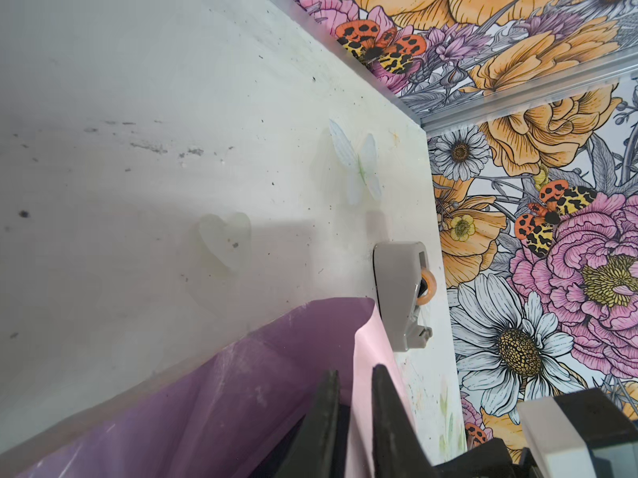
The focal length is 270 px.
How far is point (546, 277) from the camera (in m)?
0.576
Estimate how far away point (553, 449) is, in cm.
13.1
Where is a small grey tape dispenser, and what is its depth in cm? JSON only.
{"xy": [394, 290], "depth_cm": 30.4}
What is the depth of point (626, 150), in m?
0.499
